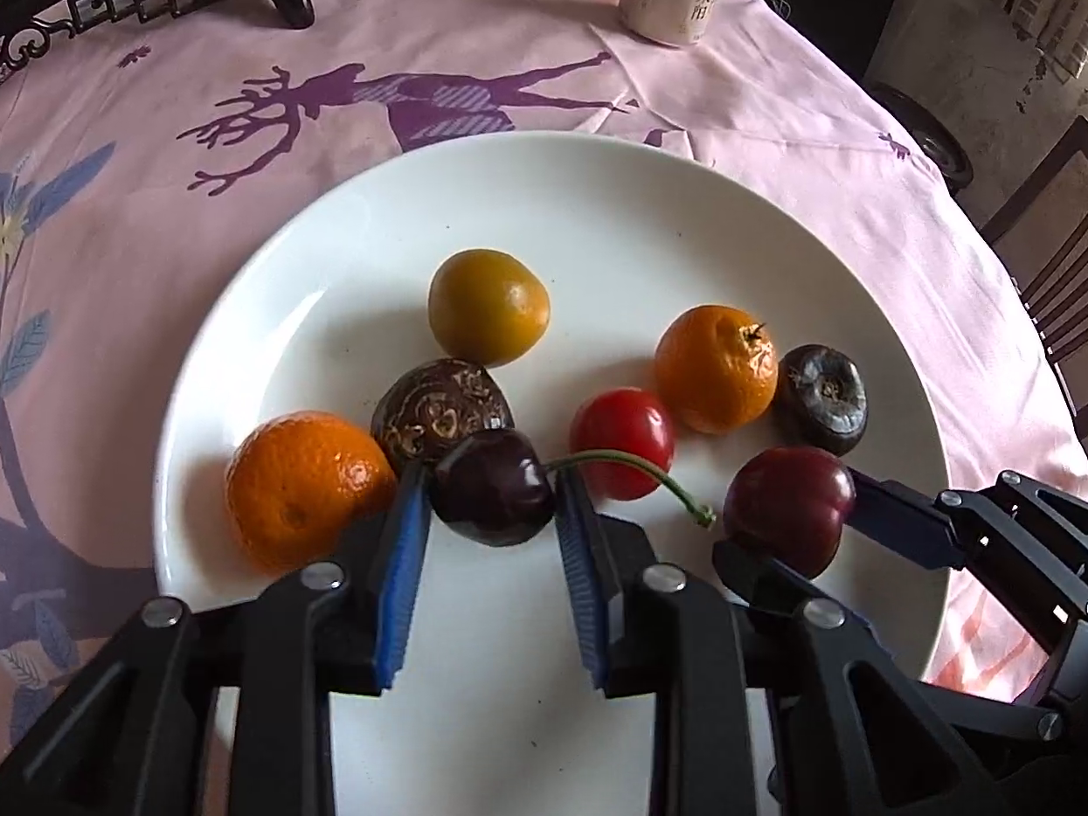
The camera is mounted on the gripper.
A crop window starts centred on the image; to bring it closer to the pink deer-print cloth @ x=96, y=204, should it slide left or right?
left

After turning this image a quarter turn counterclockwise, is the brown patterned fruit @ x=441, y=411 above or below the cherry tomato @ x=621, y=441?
below

